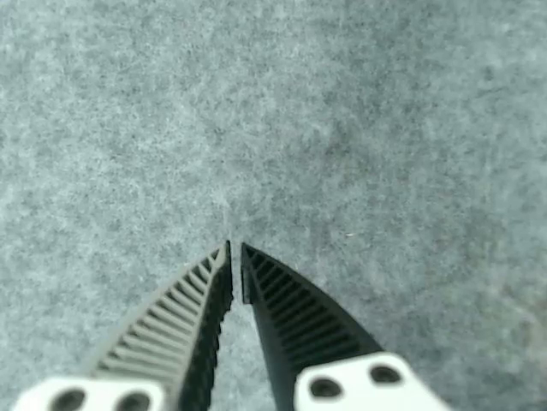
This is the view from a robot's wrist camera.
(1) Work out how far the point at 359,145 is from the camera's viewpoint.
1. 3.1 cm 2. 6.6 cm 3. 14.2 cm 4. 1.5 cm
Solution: 3
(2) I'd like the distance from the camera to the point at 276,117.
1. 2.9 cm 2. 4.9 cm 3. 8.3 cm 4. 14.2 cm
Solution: 4
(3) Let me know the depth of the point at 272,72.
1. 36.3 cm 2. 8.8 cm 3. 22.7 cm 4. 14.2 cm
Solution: 4
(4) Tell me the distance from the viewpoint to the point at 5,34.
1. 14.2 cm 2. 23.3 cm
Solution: 1
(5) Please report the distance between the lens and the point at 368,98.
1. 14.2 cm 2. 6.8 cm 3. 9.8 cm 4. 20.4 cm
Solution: 1
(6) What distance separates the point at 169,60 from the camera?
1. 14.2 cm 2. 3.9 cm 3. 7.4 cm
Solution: 1
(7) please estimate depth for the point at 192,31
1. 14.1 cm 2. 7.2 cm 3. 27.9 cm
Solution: 1
